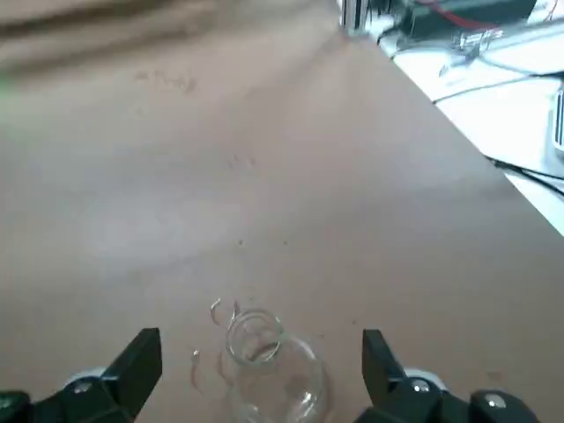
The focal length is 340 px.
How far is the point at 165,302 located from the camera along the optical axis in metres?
0.383

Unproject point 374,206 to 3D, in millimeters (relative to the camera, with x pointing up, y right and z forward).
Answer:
(8, 116, 437)

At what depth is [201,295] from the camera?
384 millimetres

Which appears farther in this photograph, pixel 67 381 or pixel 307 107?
pixel 307 107

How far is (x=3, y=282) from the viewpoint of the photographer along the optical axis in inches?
16.57

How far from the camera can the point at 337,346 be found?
337 mm

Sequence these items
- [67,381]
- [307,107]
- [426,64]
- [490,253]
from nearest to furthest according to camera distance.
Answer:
[67,381]
[490,253]
[307,107]
[426,64]

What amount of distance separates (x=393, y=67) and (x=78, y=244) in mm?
591

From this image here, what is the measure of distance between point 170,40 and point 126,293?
621 mm

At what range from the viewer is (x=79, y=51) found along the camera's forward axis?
30.97 inches

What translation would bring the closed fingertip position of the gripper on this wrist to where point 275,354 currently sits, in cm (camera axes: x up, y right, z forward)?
(-8.6, 0.1, 18.3)

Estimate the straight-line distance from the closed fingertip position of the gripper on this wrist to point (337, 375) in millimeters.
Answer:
202

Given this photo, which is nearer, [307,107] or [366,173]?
[366,173]

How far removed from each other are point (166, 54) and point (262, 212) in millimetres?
504

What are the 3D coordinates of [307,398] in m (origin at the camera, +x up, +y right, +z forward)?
(-0.171, 0.023, 0.312)

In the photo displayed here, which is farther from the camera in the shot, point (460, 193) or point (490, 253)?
point (460, 193)

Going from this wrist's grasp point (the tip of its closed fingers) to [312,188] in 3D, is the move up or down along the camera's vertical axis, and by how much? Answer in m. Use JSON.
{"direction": "up", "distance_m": 0.088}

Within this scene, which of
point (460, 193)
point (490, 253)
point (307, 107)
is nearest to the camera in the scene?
point (490, 253)

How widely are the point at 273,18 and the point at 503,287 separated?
735 mm

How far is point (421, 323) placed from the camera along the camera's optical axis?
342 millimetres

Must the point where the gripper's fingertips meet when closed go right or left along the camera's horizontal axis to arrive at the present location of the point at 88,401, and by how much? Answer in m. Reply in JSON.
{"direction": "left", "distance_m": 0.043}

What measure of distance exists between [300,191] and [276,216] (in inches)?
2.02

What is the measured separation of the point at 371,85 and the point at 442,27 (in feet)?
0.713

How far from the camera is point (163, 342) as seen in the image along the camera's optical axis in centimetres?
35.7

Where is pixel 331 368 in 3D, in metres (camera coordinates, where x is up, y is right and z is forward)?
(-0.149, 0.047, 0.325)

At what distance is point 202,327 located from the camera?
1.188 ft

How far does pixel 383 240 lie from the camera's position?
40.6cm
